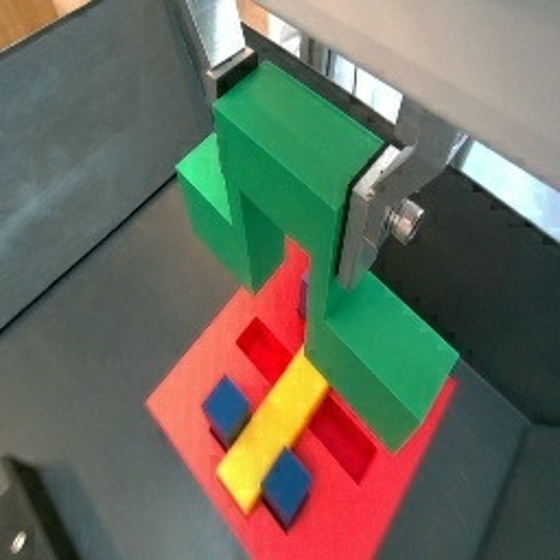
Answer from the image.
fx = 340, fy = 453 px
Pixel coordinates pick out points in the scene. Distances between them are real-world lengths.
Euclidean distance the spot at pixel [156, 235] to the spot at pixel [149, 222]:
2.2 cm.
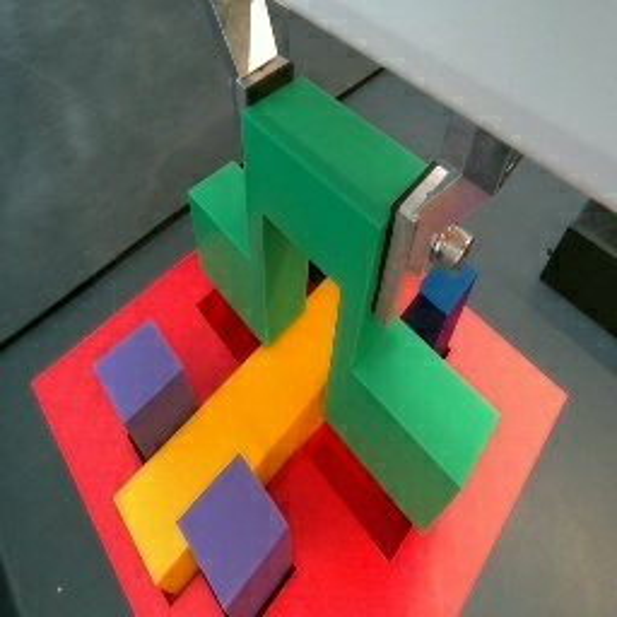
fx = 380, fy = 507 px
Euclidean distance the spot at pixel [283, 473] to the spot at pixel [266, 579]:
5.4 cm.
